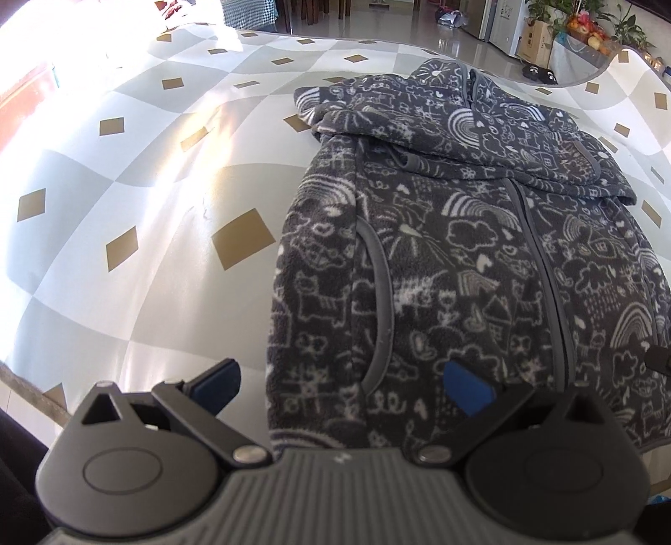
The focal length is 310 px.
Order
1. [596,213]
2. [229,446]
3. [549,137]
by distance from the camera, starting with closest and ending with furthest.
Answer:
[229,446], [596,213], [549,137]

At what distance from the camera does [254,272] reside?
0.20 m

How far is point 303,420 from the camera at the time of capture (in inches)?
5.41

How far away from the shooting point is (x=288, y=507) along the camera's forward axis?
4.5 centimetres

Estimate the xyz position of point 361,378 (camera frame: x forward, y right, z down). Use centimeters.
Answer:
(15.1, 0.9, 4.4)

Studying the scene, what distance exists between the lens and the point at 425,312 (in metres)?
0.16

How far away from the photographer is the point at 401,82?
332 mm

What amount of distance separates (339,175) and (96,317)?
0.23m

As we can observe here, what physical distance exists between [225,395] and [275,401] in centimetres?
3.1

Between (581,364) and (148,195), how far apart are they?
0.42m

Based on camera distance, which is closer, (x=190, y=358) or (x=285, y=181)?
(x=190, y=358)

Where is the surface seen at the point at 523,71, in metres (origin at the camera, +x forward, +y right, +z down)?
(1.413, 1.181, -1.429)

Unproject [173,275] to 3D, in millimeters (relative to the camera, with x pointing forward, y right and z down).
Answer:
(214, -128, -11)

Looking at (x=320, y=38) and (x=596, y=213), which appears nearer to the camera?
(x=596, y=213)

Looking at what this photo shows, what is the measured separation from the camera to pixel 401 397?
14.7 cm

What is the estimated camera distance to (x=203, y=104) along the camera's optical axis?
0.41m

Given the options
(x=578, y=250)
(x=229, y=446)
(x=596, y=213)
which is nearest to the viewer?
(x=229, y=446)

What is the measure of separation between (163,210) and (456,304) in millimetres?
276

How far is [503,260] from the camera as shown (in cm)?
18.6

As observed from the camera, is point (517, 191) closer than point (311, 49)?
Yes

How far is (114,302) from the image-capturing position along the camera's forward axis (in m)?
0.21

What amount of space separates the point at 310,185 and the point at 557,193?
23.9 centimetres

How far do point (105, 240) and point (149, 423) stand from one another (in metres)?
0.28
